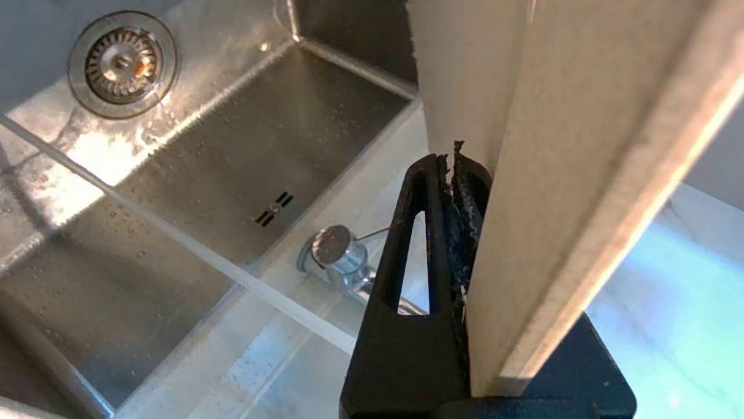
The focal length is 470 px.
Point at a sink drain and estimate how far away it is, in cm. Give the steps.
Pixel: (123, 57)
Opposite edges: (69, 82), (175, 47)
Size in the image = √((175 - 69)² + (82 - 47)²) = 112 px
Actual size ≈ 11.1 cm
Depth = focal length · actual size / size in the image = 470 · 11.1 / 112 = 46.6 cm
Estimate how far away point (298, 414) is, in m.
0.509
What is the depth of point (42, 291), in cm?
45.9
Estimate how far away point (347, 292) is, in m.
0.538
